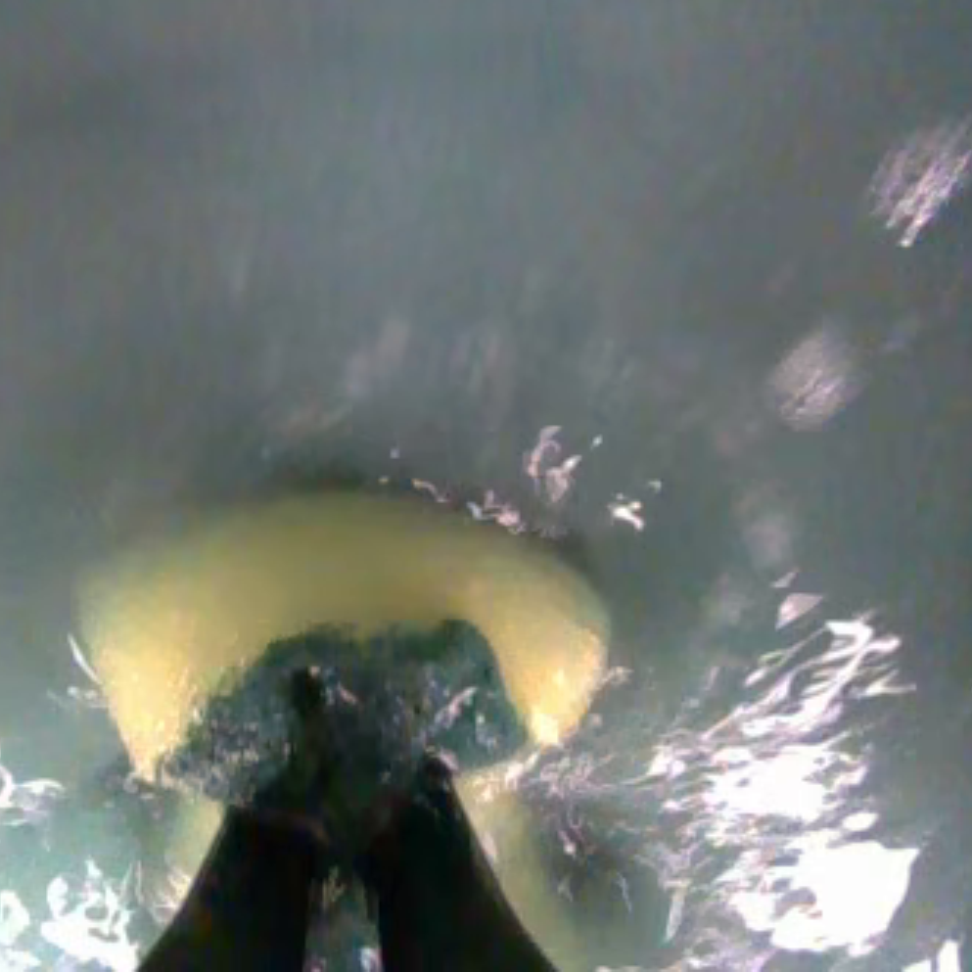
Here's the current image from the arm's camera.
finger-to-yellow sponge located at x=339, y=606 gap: 0.02 m
